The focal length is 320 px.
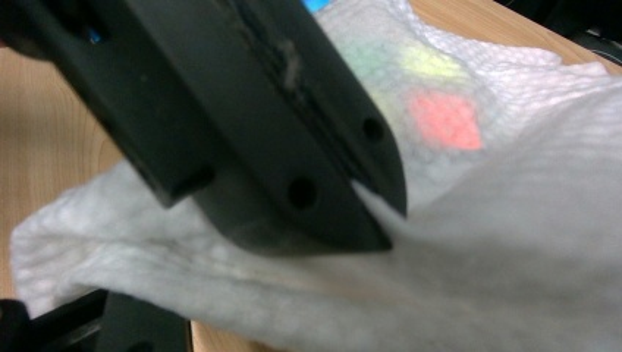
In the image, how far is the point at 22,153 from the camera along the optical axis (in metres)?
0.209

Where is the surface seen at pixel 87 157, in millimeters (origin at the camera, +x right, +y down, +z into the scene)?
(-148, -12, 210)

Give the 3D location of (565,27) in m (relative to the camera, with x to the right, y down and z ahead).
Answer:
(1.137, -0.663, 1.412)

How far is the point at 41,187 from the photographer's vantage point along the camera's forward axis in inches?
7.62

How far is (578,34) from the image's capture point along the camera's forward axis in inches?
62.74

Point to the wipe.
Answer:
(512, 242)

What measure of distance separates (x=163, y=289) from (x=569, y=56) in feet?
1.443

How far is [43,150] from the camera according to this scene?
0.693ft

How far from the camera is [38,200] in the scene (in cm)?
18.7

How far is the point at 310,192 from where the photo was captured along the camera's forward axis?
43 millimetres

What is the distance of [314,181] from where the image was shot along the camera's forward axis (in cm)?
4.3

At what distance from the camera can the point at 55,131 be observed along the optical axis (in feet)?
0.732

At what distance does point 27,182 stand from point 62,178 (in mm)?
19
